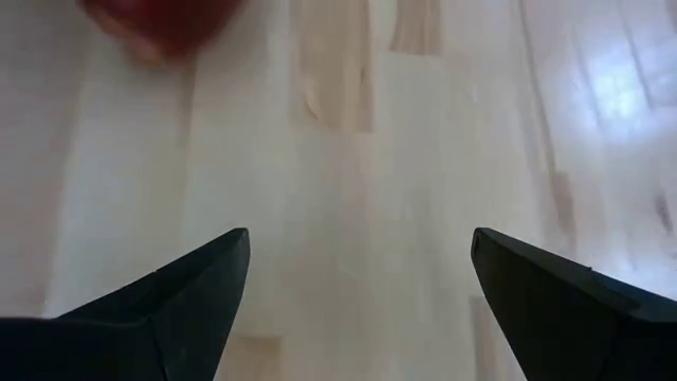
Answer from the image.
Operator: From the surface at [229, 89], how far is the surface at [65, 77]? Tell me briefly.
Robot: Approximately 2.8 inches.
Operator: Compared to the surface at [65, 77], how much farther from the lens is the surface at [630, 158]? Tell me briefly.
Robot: The surface at [630, 158] is 2.0 inches farther back.
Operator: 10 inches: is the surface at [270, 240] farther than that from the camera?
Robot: No
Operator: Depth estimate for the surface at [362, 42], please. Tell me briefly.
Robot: Maybe 7.3 inches.
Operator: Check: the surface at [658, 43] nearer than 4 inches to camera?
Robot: No
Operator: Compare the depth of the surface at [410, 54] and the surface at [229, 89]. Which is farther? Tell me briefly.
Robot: The surface at [410, 54] is more distant.
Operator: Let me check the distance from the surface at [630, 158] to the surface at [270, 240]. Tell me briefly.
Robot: About 8.4 inches.
